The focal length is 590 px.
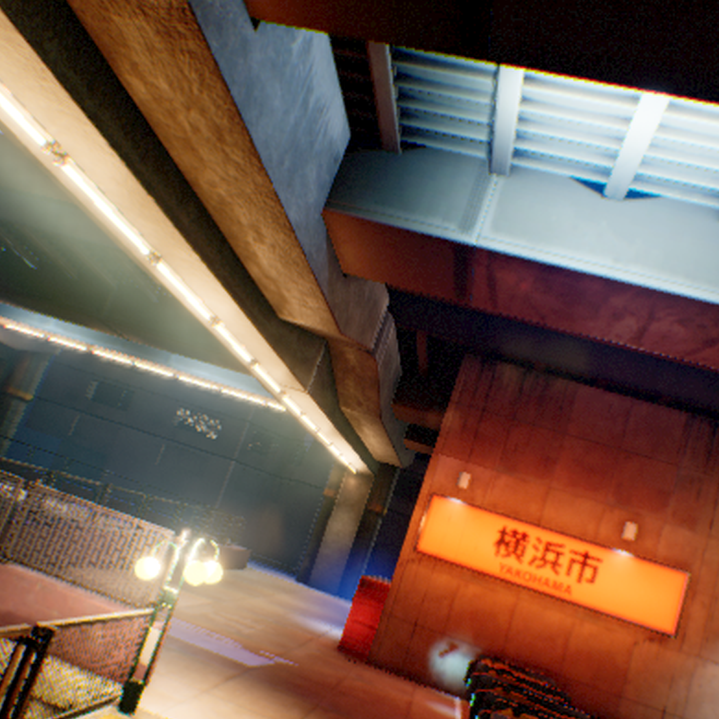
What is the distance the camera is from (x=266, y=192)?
833cm

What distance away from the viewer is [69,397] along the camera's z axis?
46.3 metres

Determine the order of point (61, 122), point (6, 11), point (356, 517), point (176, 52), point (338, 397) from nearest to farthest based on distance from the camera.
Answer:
point (6, 11) → point (176, 52) → point (61, 122) → point (338, 397) → point (356, 517)

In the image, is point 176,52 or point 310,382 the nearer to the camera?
point 176,52

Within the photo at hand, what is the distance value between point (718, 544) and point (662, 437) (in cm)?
302

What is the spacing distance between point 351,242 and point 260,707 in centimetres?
774

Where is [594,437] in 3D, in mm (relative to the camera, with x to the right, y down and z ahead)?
(6326, 2144, 15440)

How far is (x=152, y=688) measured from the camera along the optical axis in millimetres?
7848

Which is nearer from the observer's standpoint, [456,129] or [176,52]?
[176,52]

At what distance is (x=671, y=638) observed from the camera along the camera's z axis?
13400 mm

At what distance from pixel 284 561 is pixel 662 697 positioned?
29883 mm

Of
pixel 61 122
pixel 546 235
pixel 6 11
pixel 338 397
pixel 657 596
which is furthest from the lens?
pixel 338 397

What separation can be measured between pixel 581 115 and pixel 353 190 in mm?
3514

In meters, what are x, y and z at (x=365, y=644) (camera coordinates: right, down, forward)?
(0.17, 7.52, 14.59)

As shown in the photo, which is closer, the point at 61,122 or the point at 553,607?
the point at 61,122

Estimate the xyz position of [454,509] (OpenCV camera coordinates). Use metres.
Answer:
(2.53, 4.02, 15.13)

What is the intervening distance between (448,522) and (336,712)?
21.7 ft

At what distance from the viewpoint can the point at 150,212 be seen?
865cm

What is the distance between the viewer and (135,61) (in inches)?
268

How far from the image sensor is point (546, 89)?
27.1 feet

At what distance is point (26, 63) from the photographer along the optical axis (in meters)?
6.38

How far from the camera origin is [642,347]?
34.1 ft

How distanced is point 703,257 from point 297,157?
5973mm
